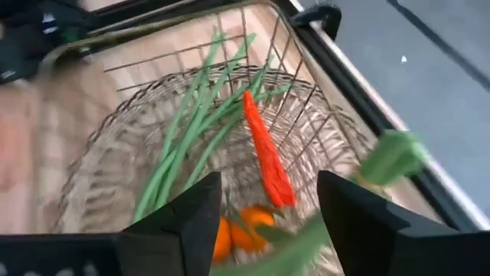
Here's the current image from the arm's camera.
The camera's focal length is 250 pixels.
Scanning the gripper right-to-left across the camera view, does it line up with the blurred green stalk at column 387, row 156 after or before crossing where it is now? Before
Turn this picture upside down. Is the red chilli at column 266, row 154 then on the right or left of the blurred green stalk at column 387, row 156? Right
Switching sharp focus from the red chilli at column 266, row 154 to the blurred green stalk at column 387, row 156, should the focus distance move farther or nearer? Nearer
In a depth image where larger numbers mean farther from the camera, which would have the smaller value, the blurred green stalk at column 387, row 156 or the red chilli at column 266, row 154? The blurred green stalk
